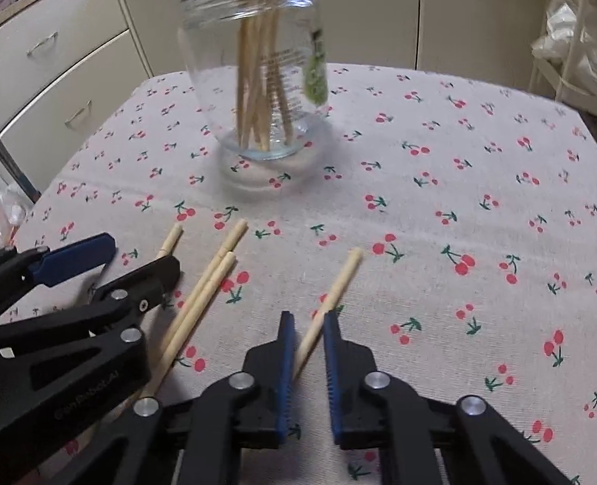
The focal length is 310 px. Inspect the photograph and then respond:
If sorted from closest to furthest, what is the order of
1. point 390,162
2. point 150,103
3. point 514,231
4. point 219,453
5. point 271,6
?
1. point 219,453
2. point 271,6
3. point 514,231
4. point 390,162
5. point 150,103

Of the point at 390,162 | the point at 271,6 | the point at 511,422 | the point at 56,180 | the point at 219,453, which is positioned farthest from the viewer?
the point at 56,180

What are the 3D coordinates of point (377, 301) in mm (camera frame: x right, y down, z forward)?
(36, 27, 138)

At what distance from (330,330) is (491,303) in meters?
0.08

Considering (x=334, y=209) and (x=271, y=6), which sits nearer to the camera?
(x=271, y=6)

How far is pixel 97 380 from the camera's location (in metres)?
0.07

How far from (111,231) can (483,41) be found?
96.0 centimetres

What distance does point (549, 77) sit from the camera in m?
0.49

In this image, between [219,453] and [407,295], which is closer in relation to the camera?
[219,453]

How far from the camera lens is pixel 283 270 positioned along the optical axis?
0.15 m

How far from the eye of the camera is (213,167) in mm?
209

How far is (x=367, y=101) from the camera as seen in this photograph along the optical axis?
9.15 inches

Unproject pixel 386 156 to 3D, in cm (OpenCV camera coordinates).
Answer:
(5.8, -5.7, 19.3)

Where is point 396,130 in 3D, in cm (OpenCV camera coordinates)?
(7.1, -8.2, 20.7)

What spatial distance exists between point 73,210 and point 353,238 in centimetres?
22.7

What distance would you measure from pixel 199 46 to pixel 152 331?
0.504 feet

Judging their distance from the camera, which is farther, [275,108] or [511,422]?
[275,108]

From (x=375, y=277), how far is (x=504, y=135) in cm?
16.9

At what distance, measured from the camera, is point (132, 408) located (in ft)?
0.21

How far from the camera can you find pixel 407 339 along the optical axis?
12.5 cm

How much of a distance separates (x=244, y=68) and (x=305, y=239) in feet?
0.33

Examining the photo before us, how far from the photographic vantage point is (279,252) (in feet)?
0.53

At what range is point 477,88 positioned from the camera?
0.757 feet
